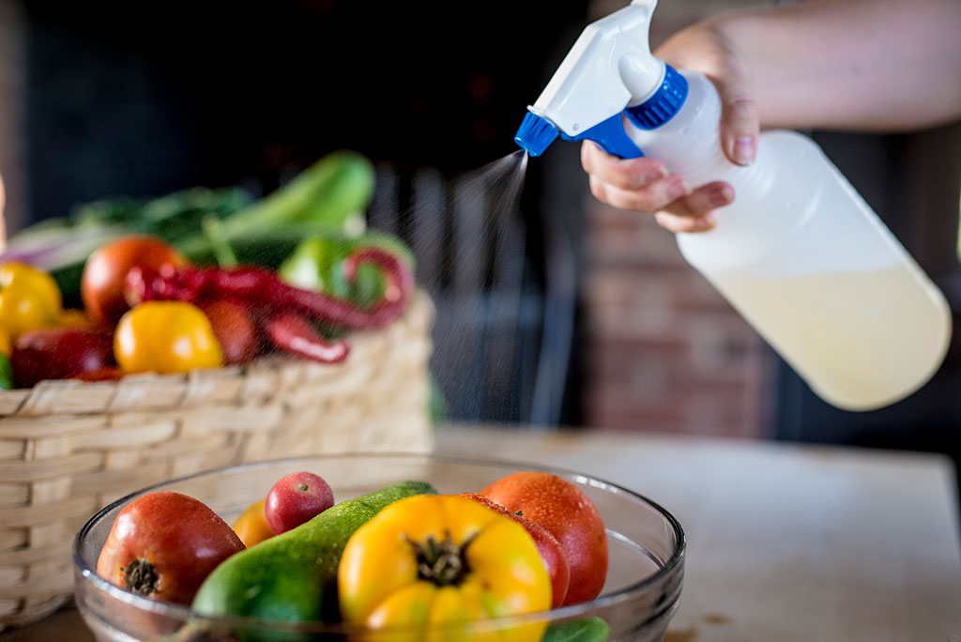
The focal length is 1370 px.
- the green cucumber at <295, 566> span across: 1.6 in
- the small red radish breadth: 1.3 in
- the yellow tomato in basket at <165, 339> length estimate: 2.5 in
- depth reading for the small red radish: 25.7 in
- the green cucumber at <295, 566> observed depth: 22.6 in
